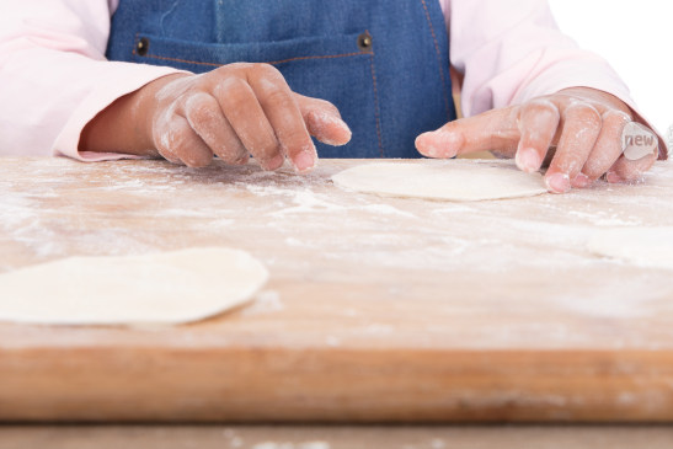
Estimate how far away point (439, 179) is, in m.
0.773
